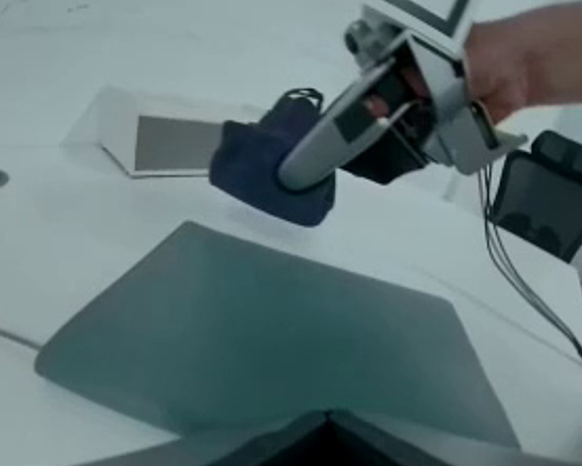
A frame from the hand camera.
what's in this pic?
A person using a hand-held gripper to hold a dark blue fabric item over a white table with a flat green sheet on it.
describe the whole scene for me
A hand-held gripper, with someone's hand on it at the upper right, is holding a dark blue fabric item above a white table. A flat green mat or cloth lies in front of it, and a white open box-like object with a grey panel sits behind. Part of a dark mesh-backed chair shows at the right edge, and the tip of the camera's own gripper pokes in at the bottom.
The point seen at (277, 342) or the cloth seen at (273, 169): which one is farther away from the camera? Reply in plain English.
The cloth is the more distant one.
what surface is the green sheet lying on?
a white tabletop
